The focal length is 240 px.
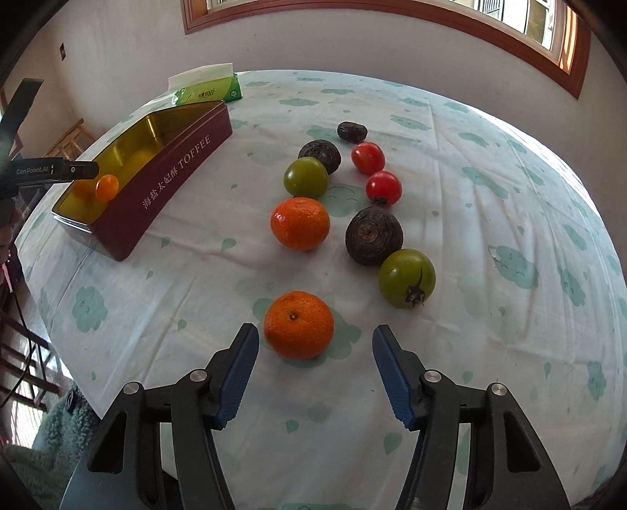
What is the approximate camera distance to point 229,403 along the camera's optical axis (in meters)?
0.070

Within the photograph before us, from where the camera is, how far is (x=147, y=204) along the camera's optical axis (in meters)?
0.187

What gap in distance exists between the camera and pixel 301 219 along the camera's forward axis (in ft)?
0.501

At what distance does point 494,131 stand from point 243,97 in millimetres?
523

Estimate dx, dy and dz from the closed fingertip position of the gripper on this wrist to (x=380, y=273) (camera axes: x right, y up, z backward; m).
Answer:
(0.039, 0.032, -0.013)

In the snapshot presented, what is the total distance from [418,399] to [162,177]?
26.3cm

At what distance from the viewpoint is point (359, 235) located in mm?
159

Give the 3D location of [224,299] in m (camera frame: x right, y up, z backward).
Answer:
(-0.062, -0.023, -0.156)

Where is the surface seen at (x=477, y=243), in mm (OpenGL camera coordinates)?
(145, 20, -179)

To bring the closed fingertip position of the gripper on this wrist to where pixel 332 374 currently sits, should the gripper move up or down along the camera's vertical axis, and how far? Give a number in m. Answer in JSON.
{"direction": "down", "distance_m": 0.026}

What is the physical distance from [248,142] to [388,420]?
1.032 ft

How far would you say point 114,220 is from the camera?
0.152 metres

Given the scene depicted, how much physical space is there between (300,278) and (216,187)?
13.8 centimetres

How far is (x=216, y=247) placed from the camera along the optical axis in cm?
18.0

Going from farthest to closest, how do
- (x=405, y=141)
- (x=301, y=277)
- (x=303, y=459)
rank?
(x=405, y=141) → (x=301, y=277) → (x=303, y=459)

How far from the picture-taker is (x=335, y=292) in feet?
0.519

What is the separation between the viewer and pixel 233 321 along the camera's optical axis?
0.486 feet

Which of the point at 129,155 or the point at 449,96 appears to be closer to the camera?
the point at 129,155

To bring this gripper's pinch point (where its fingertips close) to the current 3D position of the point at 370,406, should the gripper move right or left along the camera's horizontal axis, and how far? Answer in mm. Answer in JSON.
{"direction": "right", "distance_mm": 31}

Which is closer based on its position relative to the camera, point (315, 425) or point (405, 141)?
point (315, 425)

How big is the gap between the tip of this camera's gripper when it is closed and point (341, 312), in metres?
0.028

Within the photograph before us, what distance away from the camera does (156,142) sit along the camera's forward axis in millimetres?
300

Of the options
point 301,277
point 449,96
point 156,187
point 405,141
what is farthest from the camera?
point 449,96

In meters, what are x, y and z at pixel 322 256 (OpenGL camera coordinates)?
(0.006, 0.007, -0.174)

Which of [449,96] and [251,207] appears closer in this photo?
[251,207]

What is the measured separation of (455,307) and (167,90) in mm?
1507

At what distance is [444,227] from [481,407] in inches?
6.47
